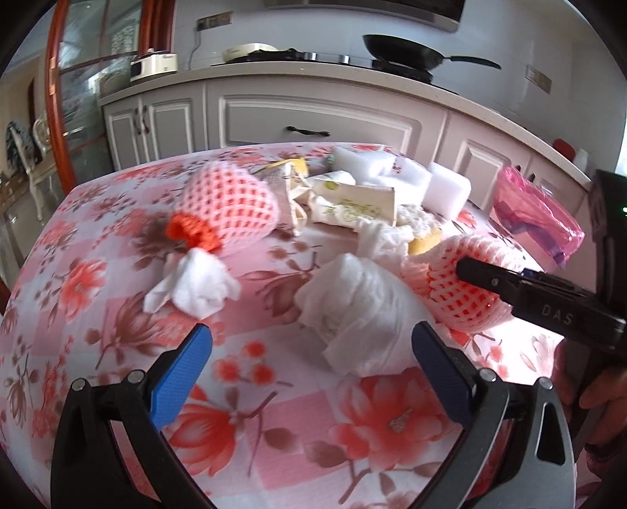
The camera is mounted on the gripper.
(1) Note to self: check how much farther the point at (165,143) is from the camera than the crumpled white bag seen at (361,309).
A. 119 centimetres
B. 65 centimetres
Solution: B
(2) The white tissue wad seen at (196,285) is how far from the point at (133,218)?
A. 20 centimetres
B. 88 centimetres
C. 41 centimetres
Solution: A
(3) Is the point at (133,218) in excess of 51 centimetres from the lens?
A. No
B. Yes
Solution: A
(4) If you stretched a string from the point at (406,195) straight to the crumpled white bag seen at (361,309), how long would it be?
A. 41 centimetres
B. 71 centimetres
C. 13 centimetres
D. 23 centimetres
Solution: D
